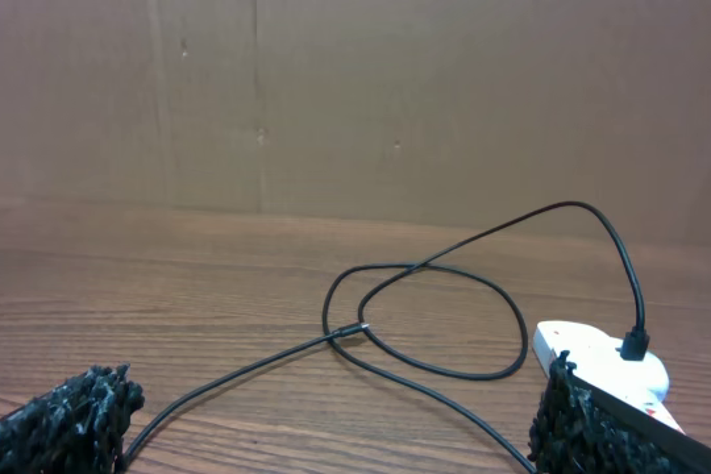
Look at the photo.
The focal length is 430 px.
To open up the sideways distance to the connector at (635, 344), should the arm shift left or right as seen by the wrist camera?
Left.

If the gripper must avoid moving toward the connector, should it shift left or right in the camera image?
Left.

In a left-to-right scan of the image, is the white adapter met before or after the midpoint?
After.

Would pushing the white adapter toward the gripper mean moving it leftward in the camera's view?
Yes.

